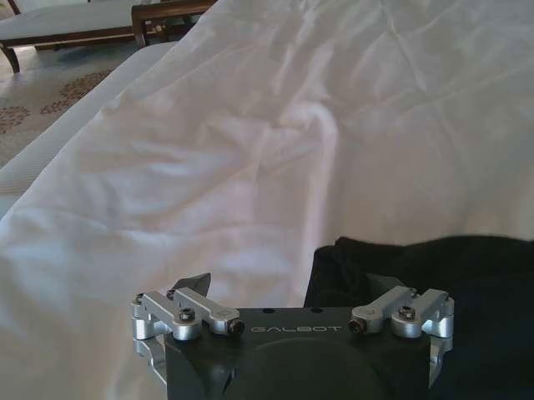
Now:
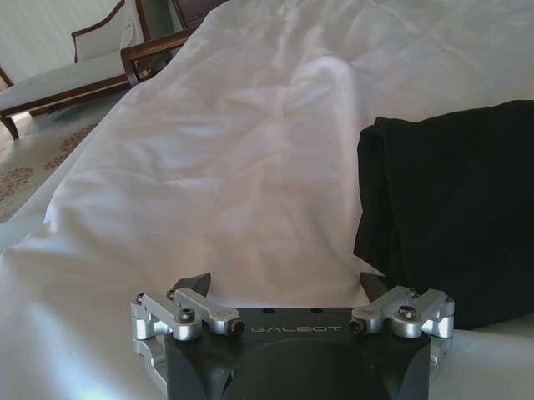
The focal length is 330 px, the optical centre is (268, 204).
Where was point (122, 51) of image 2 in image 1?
[133, 7]
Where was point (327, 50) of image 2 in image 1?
[325, 93]
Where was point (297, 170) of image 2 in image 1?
[250, 256]
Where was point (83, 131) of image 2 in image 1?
[86, 78]
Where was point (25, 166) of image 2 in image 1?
[21, 105]
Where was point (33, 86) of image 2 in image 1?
[40, 19]
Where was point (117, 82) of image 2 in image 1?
[126, 33]
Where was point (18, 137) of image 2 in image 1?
[19, 71]
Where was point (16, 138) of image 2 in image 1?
[16, 72]
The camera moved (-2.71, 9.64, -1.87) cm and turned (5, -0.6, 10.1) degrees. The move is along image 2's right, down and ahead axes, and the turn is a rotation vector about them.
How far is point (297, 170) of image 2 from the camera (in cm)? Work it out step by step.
Match in image 1: (250, 256)
Lens distortion: small
Without the rotation = (250, 256) rotated by (-5, 0.6, -10.1) degrees = (265, 288)
Shift in y = 288 - 170 = 118 px
Pixels from centre = 288 - 204 = 84 px
Depth = (focal length * move down - pixels from centre * move ahead) / shift = (330 * 9.64 - 84 * (-1.87)) / 118 = (3181.2 - (-157.08)) / 118 = 3338.28 / 118 = 28.3 cm
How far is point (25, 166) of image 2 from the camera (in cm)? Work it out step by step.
Match in image 1: (21, 105)
Lens distortion: small
Without the rotation = (21, 105) rotated by (-5, 0.6, -10.1) degrees = (20, 179)
Shift in y = 179 - 166 = 13 px
Pixels from centre = 179 - 204 = -25 px
Depth = (focal length * move down - pixels from centre * move ahead) / shift = (330 * 9.64 - (-25) * (-1.87)) / 13 = (3181.2 - 46.75) / 13 = 3134.45 / 13 = 241.1 cm
